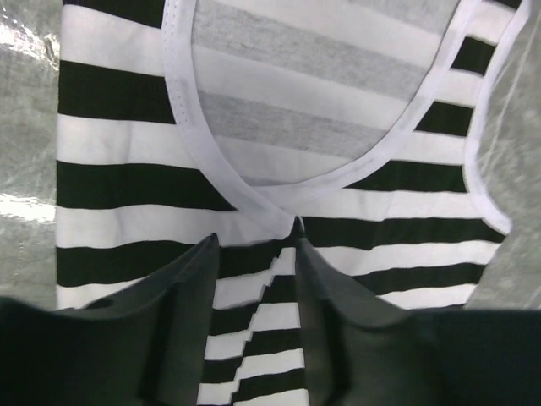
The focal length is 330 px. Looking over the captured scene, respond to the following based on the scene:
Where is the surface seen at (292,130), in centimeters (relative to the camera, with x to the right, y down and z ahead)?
(1.2, -4.0, 17.8)

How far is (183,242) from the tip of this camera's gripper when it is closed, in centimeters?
4.8

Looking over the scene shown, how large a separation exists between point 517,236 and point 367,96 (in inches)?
7.84

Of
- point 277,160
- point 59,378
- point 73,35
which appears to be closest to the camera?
point 59,378

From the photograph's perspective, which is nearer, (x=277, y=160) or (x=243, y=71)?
(x=243, y=71)

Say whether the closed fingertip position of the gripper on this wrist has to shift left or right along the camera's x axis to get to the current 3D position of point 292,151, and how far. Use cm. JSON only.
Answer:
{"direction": "right", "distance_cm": 1.9}

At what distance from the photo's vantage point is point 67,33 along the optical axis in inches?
5.20

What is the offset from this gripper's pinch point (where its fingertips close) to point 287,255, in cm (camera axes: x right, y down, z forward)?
(1.7, 1.3, 5.3)

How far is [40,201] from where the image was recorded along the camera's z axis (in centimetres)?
14.8

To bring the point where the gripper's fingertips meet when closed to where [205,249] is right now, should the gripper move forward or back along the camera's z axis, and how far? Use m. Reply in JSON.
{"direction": "back", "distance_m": 0.026}

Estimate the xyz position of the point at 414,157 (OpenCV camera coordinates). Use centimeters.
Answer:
(9.3, -3.0, 21.1)

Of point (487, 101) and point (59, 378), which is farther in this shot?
point (487, 101)

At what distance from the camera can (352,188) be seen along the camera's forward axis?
7.97 inches

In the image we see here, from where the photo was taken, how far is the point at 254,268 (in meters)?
0.197

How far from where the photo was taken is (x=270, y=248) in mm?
196

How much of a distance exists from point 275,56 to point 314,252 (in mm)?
101

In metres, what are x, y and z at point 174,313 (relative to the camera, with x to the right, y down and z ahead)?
(-0.023, 0.026, 0.079)

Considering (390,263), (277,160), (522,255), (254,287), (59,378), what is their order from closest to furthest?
(59,378) → (277,160) → (254,287) → (390,263) → (522,255)

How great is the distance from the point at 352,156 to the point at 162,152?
0.108 metres

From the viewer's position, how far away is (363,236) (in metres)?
0.217

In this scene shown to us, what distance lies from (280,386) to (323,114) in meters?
0.189

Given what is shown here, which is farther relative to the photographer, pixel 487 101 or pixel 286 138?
pixel 487 101

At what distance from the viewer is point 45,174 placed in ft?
0.476

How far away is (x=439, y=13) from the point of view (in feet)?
0.610

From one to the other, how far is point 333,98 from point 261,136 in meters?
0.046

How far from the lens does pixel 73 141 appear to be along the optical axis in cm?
14.5

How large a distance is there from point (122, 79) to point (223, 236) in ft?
0.300
